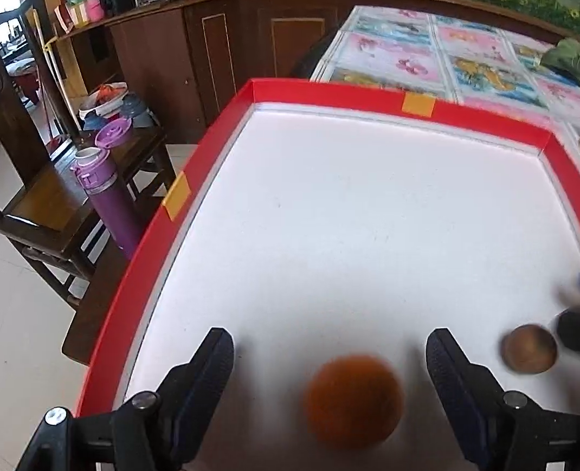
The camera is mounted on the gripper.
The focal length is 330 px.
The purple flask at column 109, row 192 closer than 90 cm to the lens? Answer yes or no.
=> yes
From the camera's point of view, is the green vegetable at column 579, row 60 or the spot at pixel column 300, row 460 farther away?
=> green vegetable at column 579, row 60
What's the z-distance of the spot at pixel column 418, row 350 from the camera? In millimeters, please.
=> 130
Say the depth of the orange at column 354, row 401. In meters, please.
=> 0.100
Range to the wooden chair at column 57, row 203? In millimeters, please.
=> 664
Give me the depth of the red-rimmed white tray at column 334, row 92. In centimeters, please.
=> 24.1
